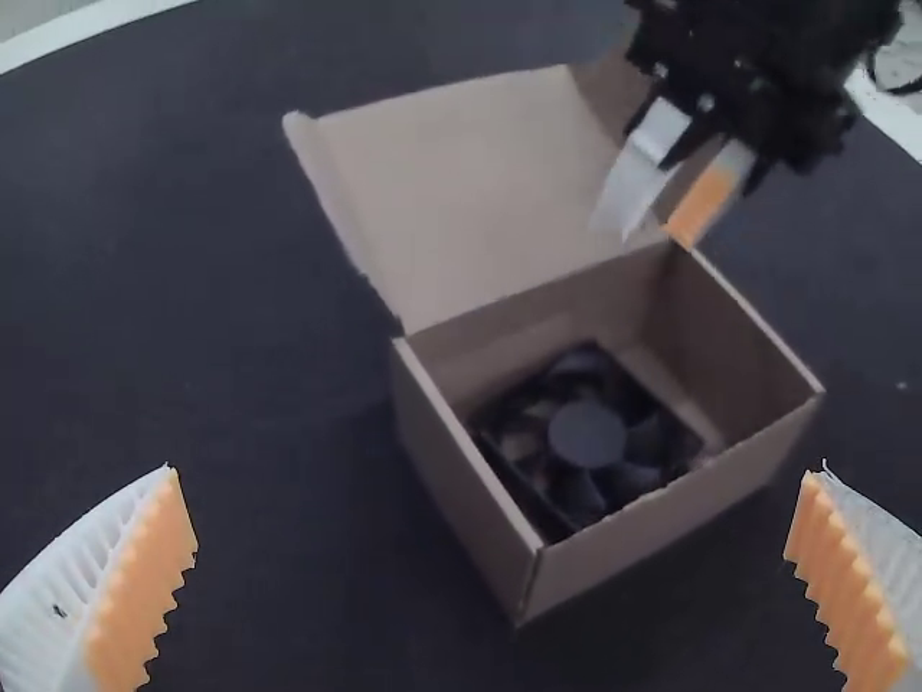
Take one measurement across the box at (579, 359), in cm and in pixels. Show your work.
Physical size ≈ 27.2 cm
Opposite edges: (423, 92), (681, 534)
Apparent size = √((681 - 423)² + (534 - 92)²) = 512 px
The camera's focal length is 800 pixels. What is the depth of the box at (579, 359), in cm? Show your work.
Distance from the camera = focal length · physical size / apparent size = 800 · 27.2 / 512 = 42.5 cm
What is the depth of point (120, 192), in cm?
56.3
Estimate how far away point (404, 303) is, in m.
0.38
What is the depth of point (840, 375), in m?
0.50
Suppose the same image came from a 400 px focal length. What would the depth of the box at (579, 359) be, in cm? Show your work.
Distance from the camera = focal length · physical size / apparent size = 400 · 27.2 / 512 = 21.2 cm
